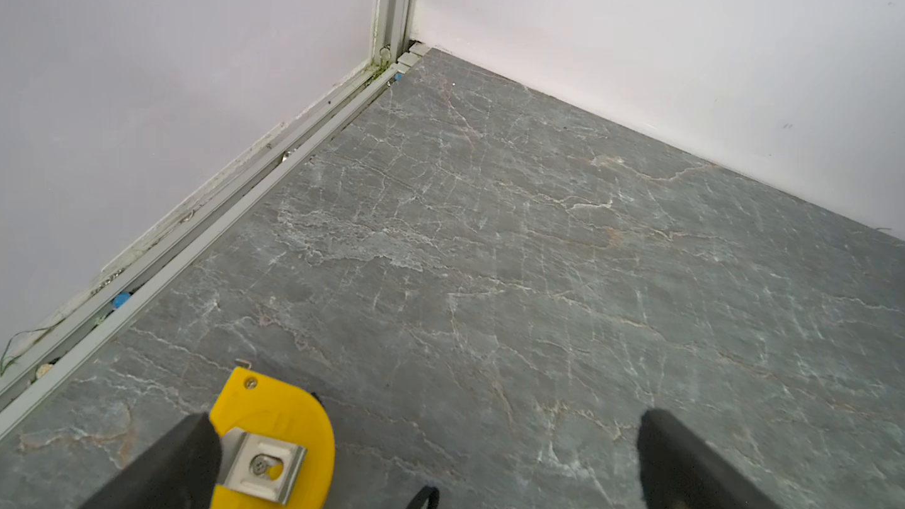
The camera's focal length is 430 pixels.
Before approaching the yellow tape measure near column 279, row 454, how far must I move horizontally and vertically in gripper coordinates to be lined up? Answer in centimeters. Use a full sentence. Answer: The sideways and vertical offset from the gripper's axis to the yellow tape measure near column 279, row 454 is 5.2cm left and 6.6cm down.
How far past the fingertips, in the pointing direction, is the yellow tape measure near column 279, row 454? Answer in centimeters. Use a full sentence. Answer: Measured along the approach axis, the fingertips are short of the yellow tape measure near column 279, row 454 by 4.1cm.
